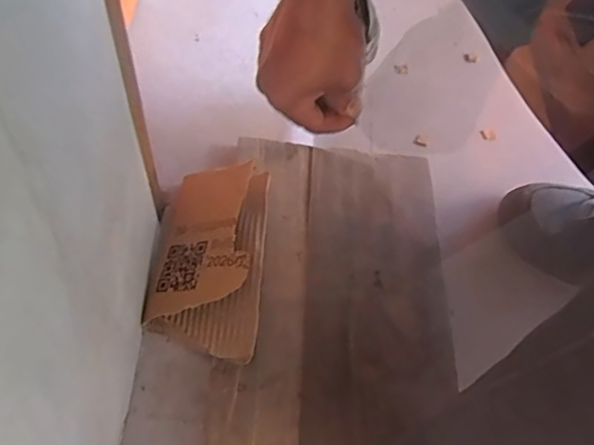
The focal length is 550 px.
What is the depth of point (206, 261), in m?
0.493
